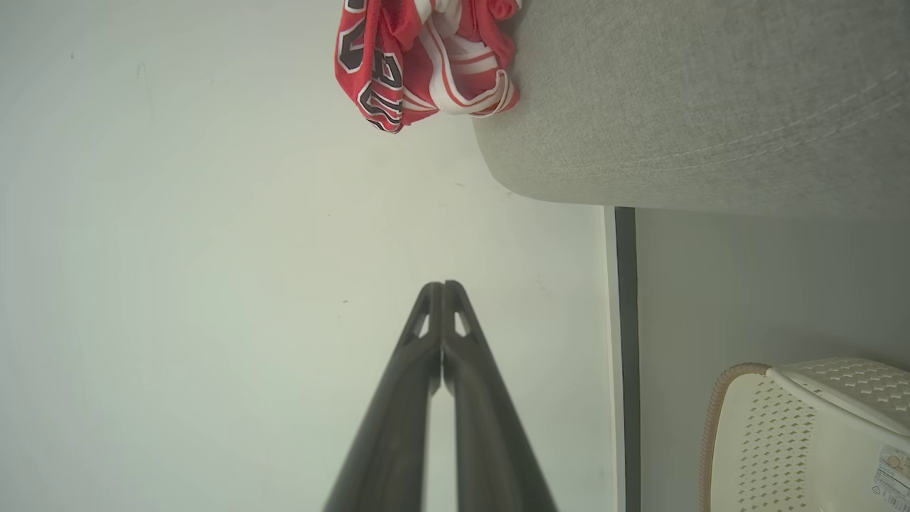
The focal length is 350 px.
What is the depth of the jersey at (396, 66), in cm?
27.9
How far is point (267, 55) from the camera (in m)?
0.564
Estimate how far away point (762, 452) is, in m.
0.431
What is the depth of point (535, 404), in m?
0.782
